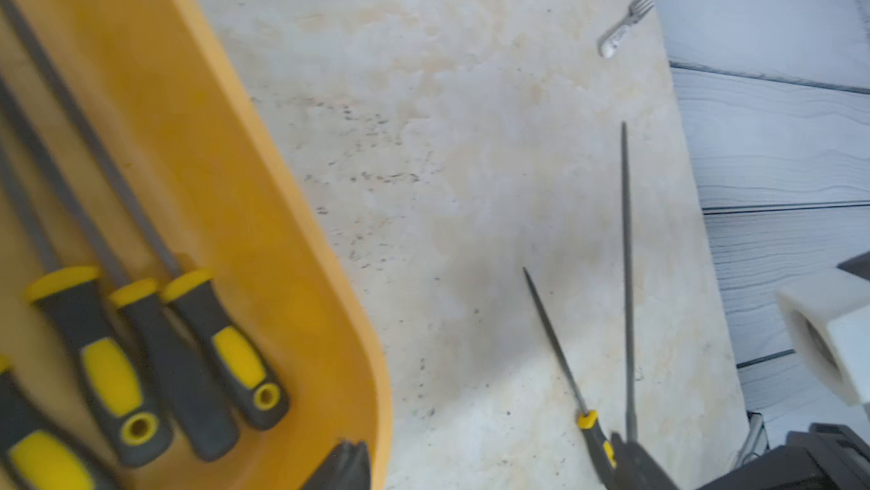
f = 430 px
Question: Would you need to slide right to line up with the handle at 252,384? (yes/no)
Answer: No.

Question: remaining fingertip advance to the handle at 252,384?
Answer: 5 cm.

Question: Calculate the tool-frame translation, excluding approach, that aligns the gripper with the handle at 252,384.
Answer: 8 cm to the left, then 3 cm down.

